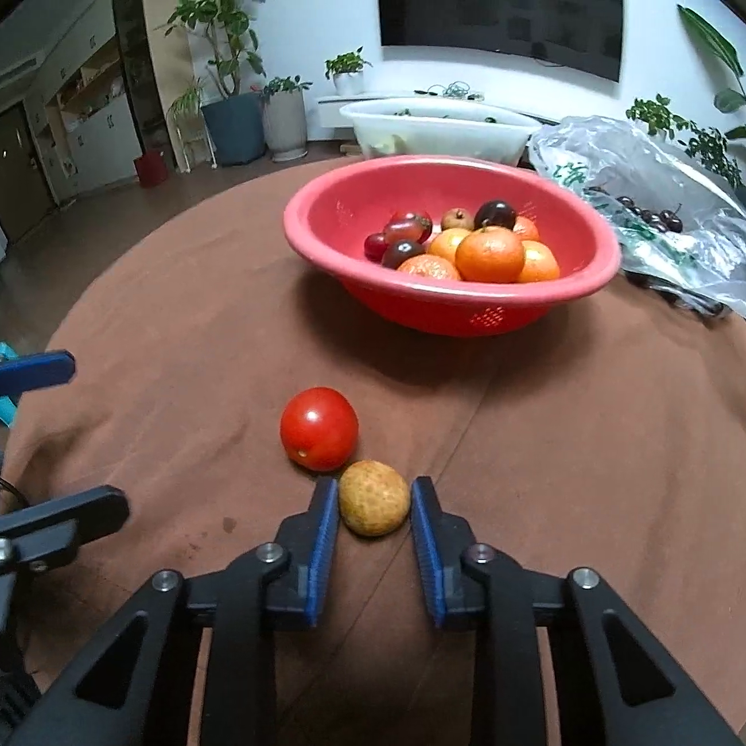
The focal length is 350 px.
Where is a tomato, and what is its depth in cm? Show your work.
Position in the image: (320, 428)
Endpoints: (279, 430), (358, 430)
Apparent size = 358 - 279 = 79 px
Actual size ≈ 3.1 cm
Distance from the camera = focal length × actual size / apparent size = 350 × 3.1 / 79 = 13.7 cm
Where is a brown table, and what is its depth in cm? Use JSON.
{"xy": [630, 459], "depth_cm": 13.3}
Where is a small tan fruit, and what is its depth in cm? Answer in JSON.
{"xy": [375, 498], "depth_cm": 11.5}
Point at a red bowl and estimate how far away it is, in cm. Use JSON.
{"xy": [326, 230], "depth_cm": 19.7}
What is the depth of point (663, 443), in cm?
13.6
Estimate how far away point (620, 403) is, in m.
0.153
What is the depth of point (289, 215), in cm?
16.9
